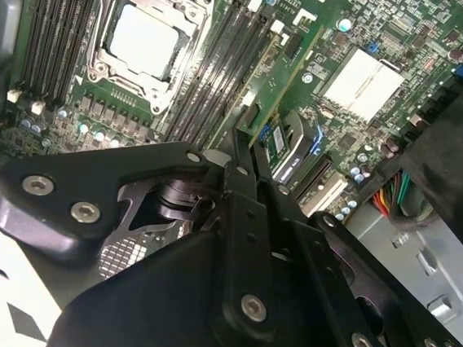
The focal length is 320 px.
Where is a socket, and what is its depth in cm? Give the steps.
Pixel: (144, 40)
Edges: (93, 29), (195, 57)
Span in the image = sqrt((195 - 93)^2 + (57 - 29)^2) = 106 px
Actual span ≈ 7.7 cm
Depth = focal length * actual span / span in the image = 320 * 7.7 / 106 = 23.2 cm
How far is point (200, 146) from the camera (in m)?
0.28
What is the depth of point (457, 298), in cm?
19.1
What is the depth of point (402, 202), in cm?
25.2
